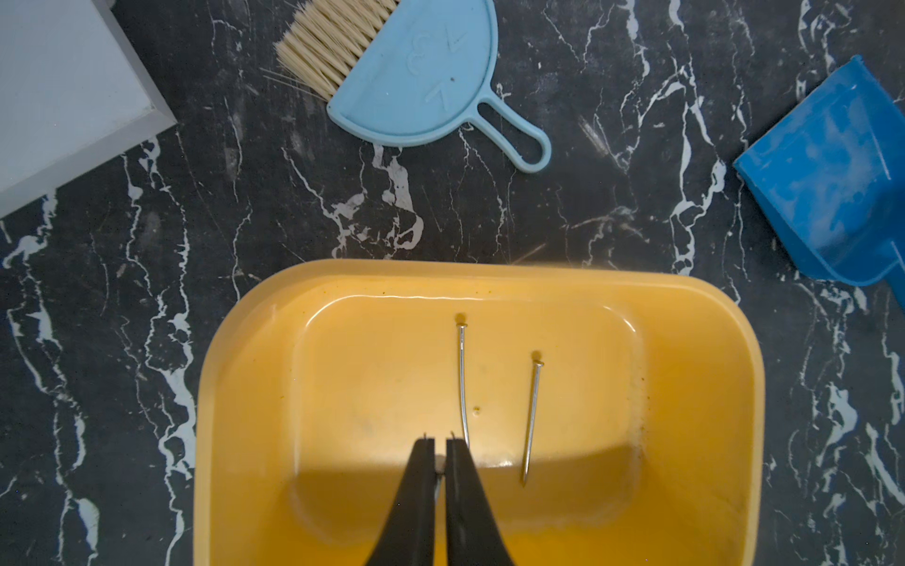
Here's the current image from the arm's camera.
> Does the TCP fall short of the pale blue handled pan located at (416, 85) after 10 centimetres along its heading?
Yes.
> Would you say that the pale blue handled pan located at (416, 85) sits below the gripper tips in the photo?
No.
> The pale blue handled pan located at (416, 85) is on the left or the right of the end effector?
Left.
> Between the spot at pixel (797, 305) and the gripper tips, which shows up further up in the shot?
The spot at pixel (797, 305).
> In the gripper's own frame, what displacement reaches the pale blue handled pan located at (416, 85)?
1.5 centimetres to the left; 9.8 centimetres up; 14.3 centimetres forward.
